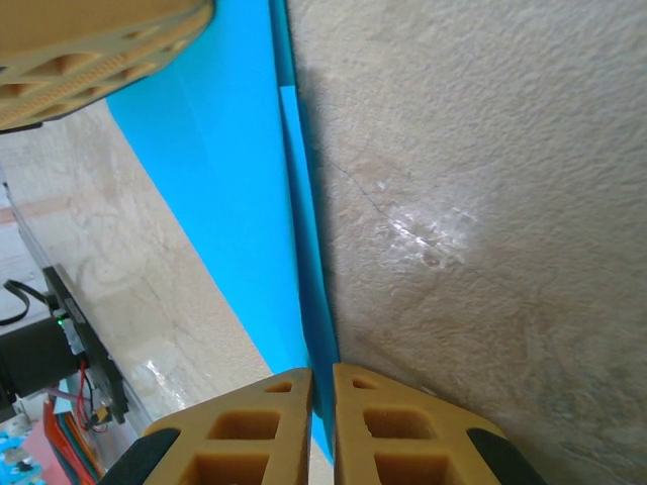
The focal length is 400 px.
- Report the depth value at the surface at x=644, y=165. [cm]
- around 4.2 cm
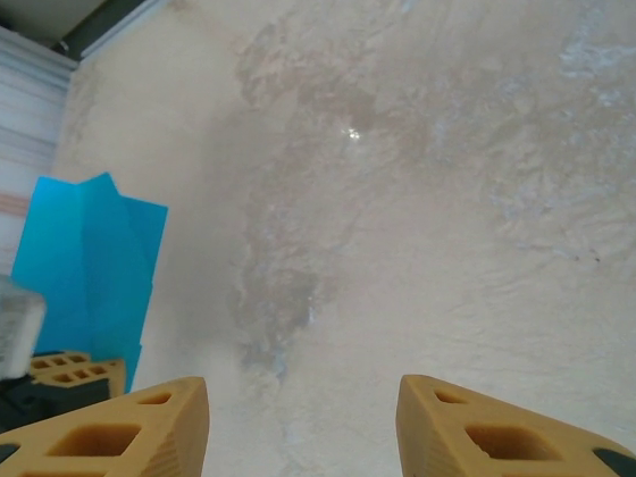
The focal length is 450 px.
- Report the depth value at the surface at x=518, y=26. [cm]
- around 24.4 cm
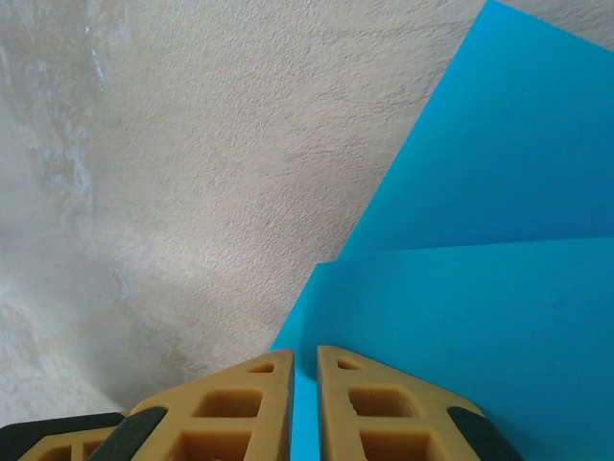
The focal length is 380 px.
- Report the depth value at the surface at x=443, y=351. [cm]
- around 6.6 cm
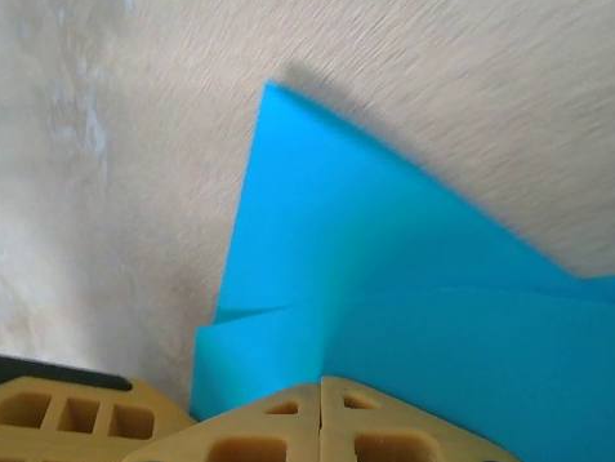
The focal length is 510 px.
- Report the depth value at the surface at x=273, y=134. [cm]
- around 8.5 cm
